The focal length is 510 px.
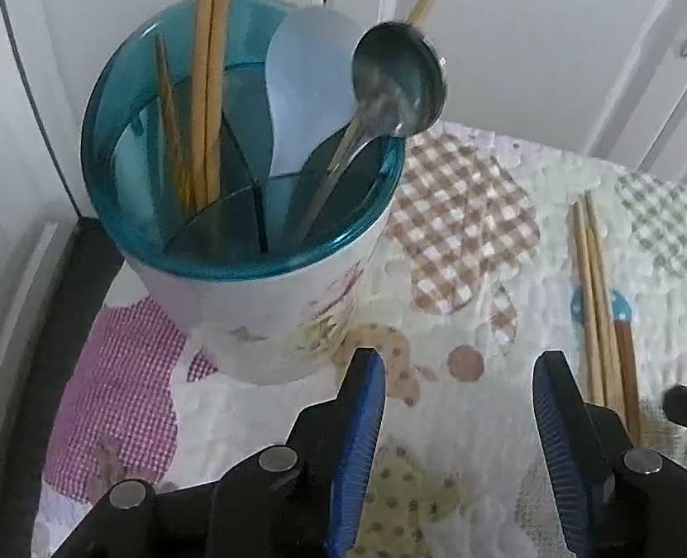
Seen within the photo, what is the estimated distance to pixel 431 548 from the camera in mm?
206

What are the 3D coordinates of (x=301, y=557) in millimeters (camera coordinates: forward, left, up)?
(72, 9, -44)

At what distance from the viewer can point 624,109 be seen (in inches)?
20.83

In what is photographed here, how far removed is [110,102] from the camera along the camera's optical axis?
0.563 feet

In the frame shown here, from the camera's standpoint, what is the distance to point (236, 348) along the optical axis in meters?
0.203

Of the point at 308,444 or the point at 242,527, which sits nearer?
the point at 242,527

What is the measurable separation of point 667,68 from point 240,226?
53.8cm

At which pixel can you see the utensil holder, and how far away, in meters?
(248, 200), 0.189 meters

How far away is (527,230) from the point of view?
1.019 ft

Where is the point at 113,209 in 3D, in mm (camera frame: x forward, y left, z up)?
(154, 76, 21)

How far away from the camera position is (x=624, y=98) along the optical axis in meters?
0.515

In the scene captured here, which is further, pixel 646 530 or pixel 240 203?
pixel 240 203

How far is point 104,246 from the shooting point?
85.1cm

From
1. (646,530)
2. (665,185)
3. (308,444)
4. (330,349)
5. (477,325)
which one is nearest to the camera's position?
(646,530)

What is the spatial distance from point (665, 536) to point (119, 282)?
286 millimetres

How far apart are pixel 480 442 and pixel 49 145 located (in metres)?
0.795

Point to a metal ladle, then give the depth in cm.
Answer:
(398, 79), 15.7 cm

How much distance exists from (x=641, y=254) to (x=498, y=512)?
0.204 metres

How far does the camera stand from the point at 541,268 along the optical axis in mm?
294
